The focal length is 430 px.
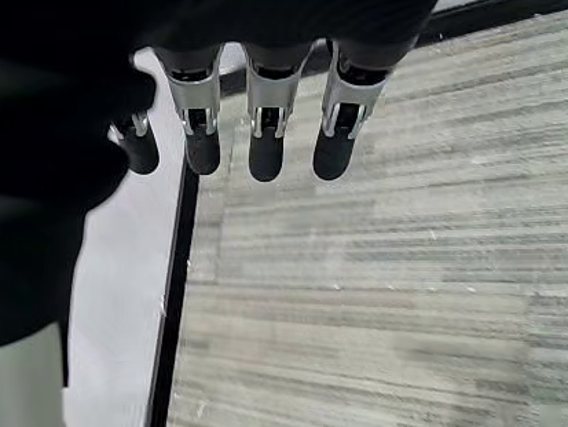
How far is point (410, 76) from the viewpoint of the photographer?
729 mm

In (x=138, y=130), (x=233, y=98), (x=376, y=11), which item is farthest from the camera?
(x=233, y=98)

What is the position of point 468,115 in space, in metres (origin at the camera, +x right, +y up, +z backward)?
(0.254, 0.134, -0.671)

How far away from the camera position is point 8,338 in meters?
0.062

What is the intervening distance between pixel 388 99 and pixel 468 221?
0.233 m

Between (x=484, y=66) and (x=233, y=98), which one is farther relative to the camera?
(x=233, y=98)

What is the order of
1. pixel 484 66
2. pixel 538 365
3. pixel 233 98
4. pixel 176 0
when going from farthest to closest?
pixel 233 98, pixel 484 66, pixel 538 365, pixel 176 0

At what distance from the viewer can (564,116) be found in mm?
619

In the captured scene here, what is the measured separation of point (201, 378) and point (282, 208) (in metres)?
0.326

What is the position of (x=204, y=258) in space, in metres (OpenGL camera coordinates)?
(-0.150, -0.082, -0.798)

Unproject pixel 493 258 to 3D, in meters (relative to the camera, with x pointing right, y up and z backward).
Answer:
(0.266, -0.060, -0.594)

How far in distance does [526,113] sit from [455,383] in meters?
0.365

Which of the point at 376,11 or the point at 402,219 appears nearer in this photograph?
the point at 376,11

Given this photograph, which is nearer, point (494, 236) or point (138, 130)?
point (138, 130)

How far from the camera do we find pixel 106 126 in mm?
70

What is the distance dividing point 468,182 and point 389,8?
59.7 centimetres

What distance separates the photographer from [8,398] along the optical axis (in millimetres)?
64

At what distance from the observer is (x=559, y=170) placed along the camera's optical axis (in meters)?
0.599

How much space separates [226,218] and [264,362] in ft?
0.905

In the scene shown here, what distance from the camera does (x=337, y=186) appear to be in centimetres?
72.4

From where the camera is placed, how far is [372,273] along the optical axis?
652mm

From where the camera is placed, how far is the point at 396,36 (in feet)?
0.325

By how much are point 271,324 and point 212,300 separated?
12.9cm
